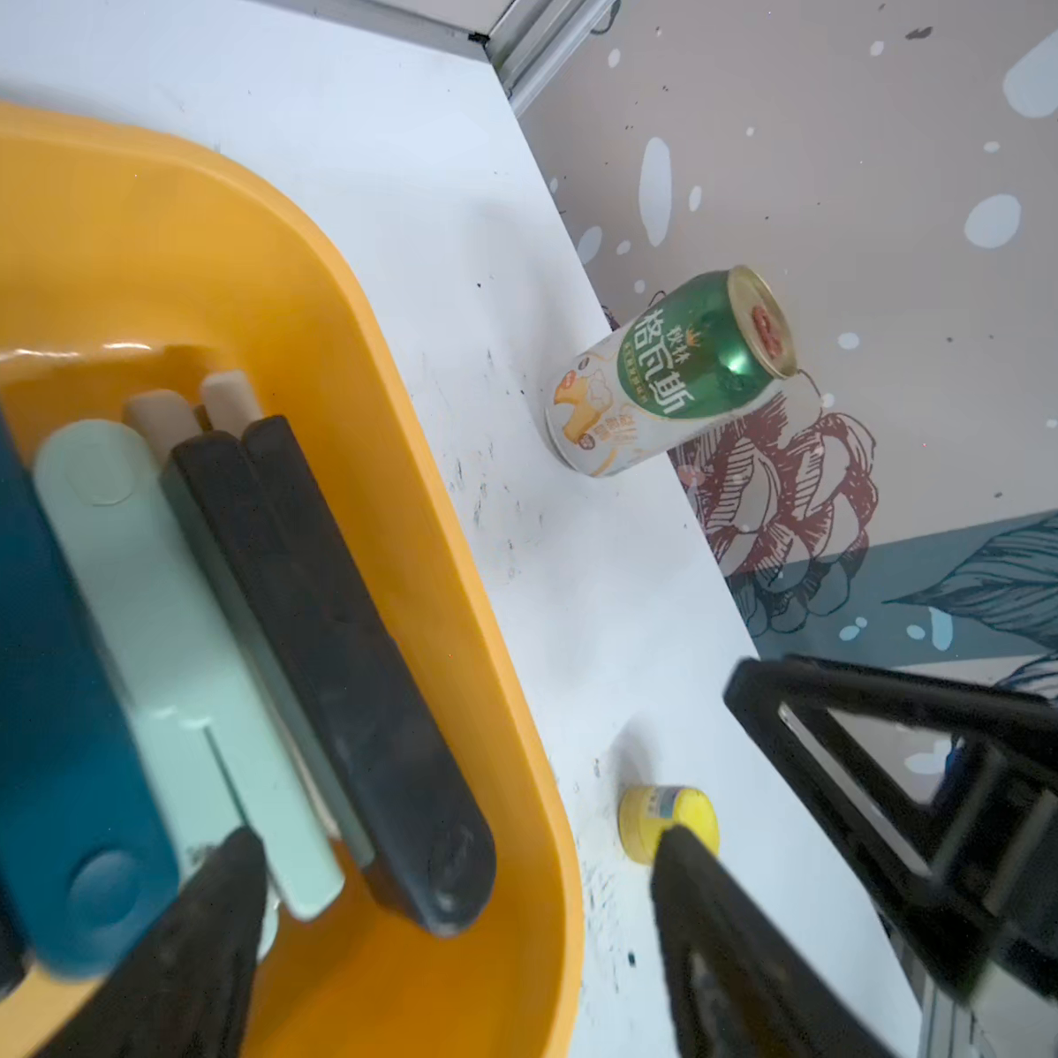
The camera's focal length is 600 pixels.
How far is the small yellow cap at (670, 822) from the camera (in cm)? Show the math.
True span ≈ 4.5 cm
Opposite edges: (618, 830), (716, 816)
Span in pixels = √((716 − 618)² + (830 − 816)²) = 99 px
Distance from the camera = focal length × true span / span in pixels = 600 × 4.5 / 99 = 27.3 cm
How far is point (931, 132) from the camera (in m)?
0.323
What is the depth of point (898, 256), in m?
0.349
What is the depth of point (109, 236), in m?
0.157
